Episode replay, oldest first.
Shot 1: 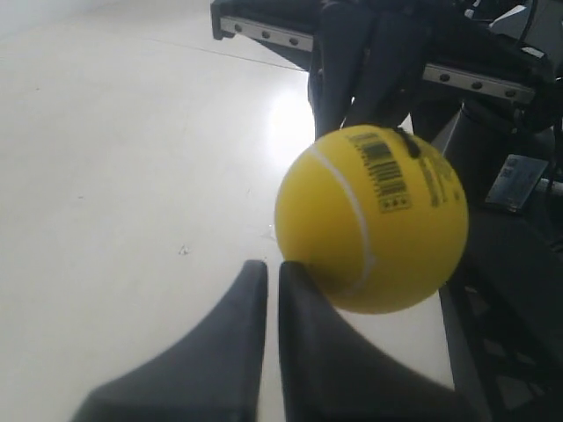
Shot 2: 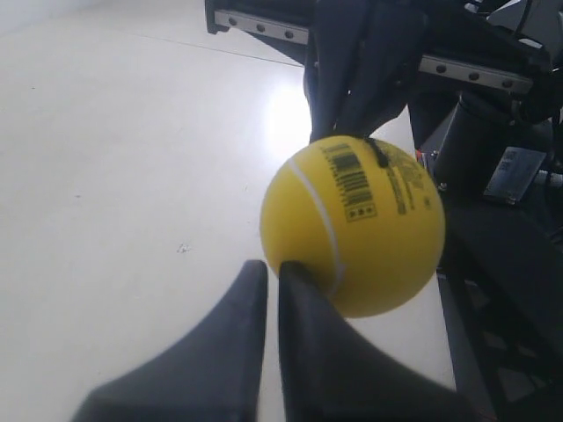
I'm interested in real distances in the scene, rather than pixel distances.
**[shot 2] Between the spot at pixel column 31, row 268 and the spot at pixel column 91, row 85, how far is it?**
about 35.7 centimetres

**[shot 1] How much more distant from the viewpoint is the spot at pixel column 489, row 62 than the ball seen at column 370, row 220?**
about 6.7 centimetres

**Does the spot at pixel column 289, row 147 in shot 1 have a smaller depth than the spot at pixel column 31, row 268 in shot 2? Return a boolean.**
false

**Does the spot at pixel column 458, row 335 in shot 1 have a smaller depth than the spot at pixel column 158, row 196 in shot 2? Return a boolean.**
true

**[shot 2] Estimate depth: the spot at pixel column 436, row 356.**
about 31.6 centimetres

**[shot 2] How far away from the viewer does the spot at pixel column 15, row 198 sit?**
about 39.4 centimetres

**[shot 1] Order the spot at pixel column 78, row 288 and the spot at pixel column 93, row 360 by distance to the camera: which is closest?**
the spot at pixel column 93, row 360

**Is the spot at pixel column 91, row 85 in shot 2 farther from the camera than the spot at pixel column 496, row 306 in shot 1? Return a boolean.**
true

